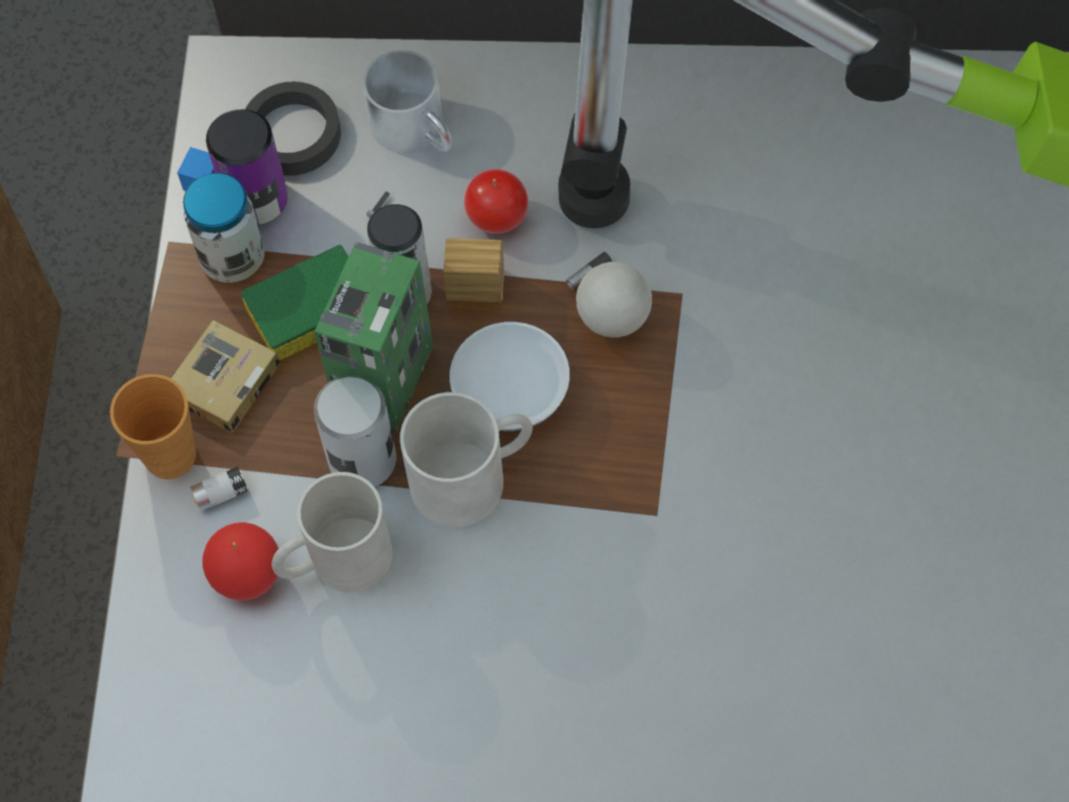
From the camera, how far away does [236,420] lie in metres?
2.004

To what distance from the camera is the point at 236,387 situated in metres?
2.003

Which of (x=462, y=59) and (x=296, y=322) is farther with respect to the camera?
(x=462, y=59)

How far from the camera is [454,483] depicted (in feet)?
6.127

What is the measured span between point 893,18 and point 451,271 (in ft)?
1.639

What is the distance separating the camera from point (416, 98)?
7.128 feet

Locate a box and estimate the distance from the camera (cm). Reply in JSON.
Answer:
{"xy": [378, 325], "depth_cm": 186.2}

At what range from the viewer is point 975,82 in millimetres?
1800

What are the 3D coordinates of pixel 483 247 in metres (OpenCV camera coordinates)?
(-0.051, -0.152, 2.026)

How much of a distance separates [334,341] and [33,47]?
4.495 ft

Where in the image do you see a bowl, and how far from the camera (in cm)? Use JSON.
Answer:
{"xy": [512, 371], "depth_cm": 202.7}

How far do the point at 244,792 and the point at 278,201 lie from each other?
0.607 meters

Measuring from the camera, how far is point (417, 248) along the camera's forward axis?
1960 millimetres

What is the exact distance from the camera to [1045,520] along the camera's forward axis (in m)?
1.946

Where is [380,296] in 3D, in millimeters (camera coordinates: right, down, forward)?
(-140, -96, 1876)

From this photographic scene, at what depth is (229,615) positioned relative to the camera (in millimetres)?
1927

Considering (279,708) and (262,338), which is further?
(262,338)

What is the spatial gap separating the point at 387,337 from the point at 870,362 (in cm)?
49.3

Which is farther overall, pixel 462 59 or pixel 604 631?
pixel 462 59
